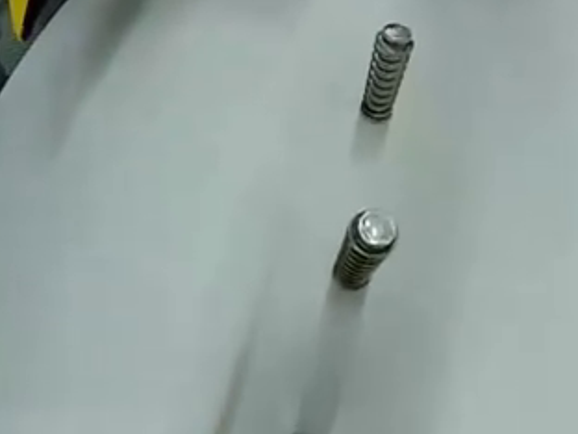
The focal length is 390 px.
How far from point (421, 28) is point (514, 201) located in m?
0.126

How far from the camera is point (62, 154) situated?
0.198 meters

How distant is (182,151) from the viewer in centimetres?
19.3

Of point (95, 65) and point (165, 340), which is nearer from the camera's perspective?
point (165, 340)

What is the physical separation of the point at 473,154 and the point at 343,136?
0.225 feet

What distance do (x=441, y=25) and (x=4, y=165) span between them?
0.954 ft

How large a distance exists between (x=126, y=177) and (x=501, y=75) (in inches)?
8.87

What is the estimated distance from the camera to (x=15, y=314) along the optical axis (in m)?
0.165

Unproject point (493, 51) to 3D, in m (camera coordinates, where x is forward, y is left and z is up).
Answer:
(0.220, -0.131, 0.117)

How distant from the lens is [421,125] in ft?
0.641

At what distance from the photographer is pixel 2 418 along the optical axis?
145mm

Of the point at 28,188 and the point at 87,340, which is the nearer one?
the point at 87,340

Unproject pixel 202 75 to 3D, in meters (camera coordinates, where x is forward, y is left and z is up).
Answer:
(0.212, 0.048, 0.083)

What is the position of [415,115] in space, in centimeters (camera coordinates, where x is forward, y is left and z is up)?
(19.8, -6.6, 5.6)

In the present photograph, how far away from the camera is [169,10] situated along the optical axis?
0.238 m

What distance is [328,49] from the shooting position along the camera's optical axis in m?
0.216

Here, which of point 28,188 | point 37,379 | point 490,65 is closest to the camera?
point 37,379

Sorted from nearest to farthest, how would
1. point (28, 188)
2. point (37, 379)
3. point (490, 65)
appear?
point (37, 379)
point (28, 188)
point (490, 65)

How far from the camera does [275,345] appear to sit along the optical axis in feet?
0.514

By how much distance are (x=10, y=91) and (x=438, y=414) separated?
333 millimetres

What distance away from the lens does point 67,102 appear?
0.698ft

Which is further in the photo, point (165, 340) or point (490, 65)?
point (490, 65)

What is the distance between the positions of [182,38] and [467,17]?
0.190 m
